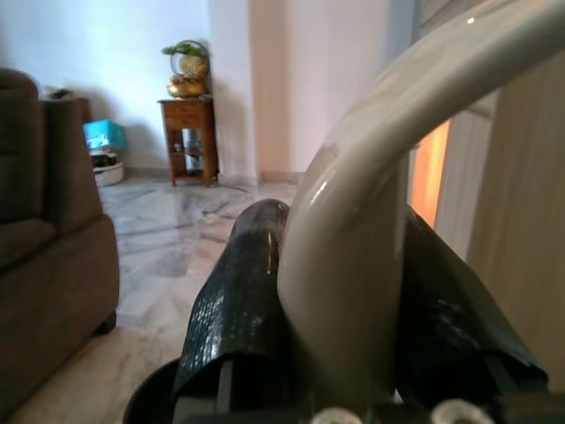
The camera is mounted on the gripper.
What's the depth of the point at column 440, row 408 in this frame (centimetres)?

6.3 centimetres.

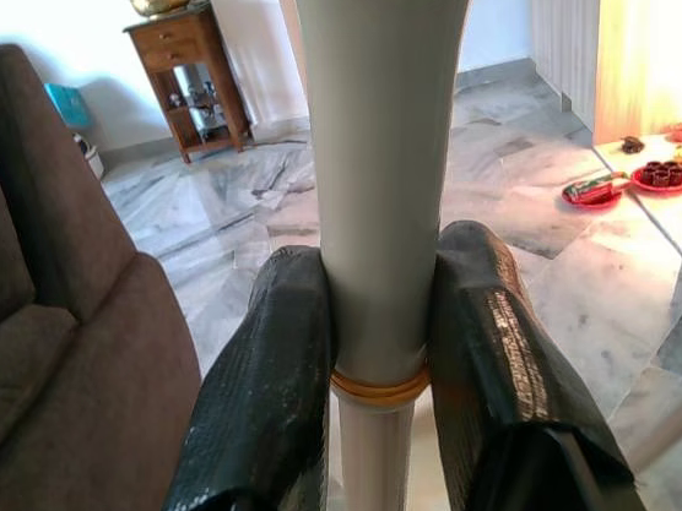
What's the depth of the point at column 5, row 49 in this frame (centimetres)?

75.1 centimetres.

